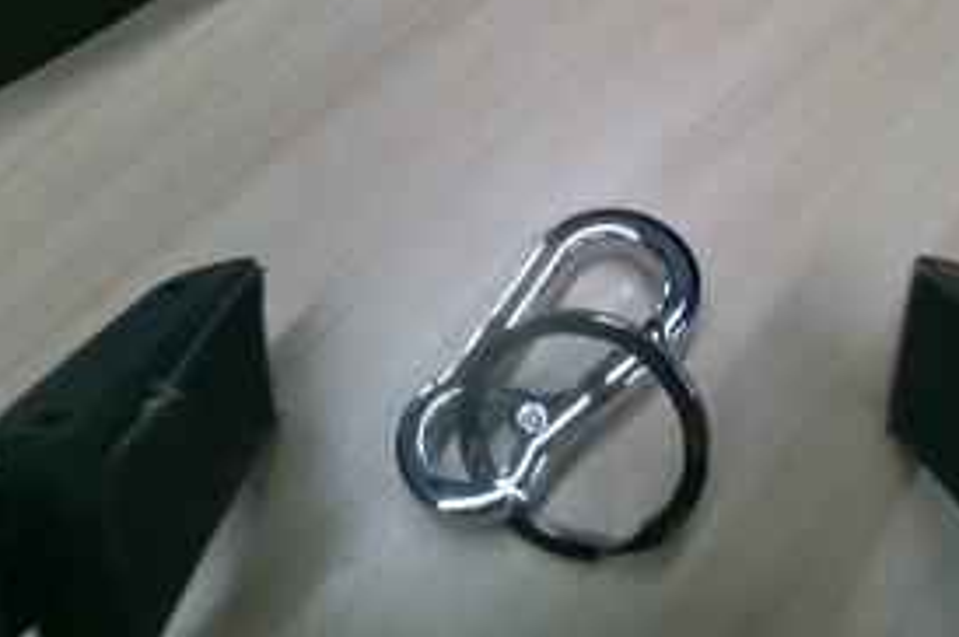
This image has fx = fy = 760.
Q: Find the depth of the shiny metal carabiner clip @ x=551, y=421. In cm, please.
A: 10.0 centimeters
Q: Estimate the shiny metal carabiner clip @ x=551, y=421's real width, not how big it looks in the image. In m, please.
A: 0.036 meters
